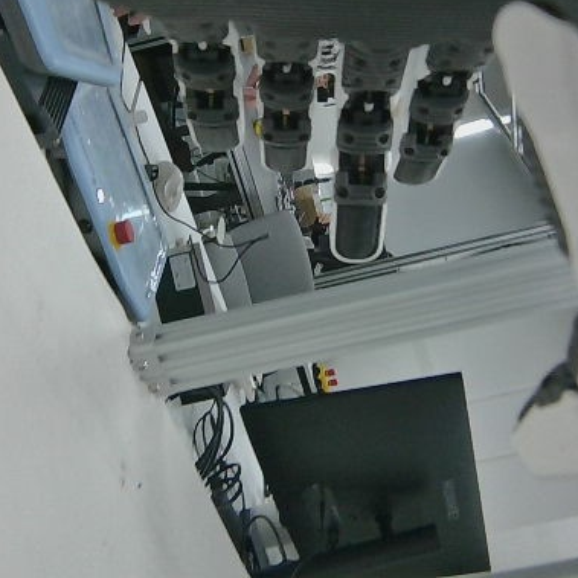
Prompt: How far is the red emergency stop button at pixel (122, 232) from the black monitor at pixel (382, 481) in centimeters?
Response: approximately 58.7cm

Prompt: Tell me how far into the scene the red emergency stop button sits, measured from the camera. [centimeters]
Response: approximately 81.9cm

